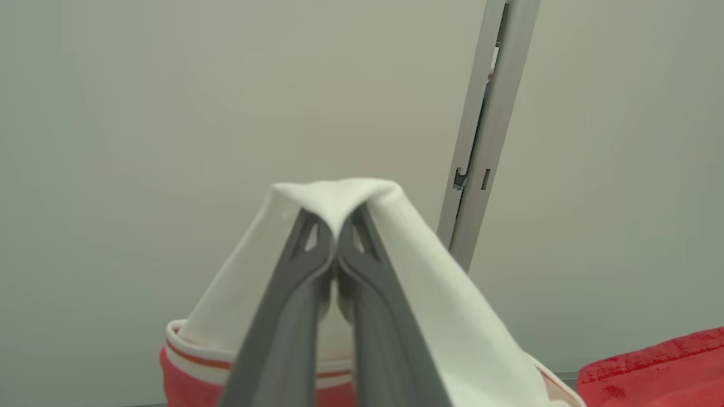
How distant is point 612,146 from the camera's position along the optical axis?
26.77 inches

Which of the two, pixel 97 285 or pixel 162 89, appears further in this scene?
pixel 97 285

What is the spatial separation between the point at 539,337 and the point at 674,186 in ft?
1.179

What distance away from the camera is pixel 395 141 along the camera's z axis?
0.581m

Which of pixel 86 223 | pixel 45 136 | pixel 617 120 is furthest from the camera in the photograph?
pixel 617 120

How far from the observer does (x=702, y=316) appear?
912mm

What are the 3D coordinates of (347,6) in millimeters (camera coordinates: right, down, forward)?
(-17, -247, 493)

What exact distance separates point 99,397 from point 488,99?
757 millimetres

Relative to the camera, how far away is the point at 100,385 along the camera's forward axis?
0.606m

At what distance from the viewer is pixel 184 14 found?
0.445 m

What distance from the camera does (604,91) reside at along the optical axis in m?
0.638

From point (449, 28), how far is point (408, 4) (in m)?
0.067

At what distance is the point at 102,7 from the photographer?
1.370 ft

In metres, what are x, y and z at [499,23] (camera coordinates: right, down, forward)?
(0.187, -0.246, 0.556)

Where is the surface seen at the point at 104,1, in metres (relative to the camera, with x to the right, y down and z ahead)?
(-0.292, -0.231, 0.416)

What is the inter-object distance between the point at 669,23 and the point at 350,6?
19.39 inches

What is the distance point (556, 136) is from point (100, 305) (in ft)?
2.390

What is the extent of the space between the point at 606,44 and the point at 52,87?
752 millimetres

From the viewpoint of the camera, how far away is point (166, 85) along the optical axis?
46.9 centimetres

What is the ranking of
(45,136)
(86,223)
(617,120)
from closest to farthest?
(45,136) < (86,223) < (617,120)

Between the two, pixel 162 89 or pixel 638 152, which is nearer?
pixel 162 89

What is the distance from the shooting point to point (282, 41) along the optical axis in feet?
1.597
